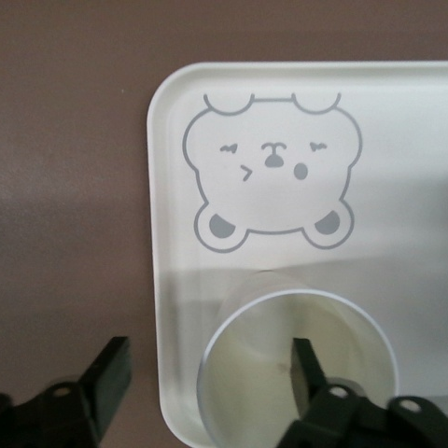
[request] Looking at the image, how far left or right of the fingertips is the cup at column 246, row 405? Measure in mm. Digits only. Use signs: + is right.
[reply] 17
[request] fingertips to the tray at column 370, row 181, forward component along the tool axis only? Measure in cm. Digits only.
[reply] 5.6
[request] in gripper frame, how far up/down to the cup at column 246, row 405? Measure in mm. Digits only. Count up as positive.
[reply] -28
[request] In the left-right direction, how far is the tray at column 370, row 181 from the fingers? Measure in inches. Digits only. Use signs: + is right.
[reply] 3.6
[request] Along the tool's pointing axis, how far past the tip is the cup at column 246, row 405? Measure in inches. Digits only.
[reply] 0.6
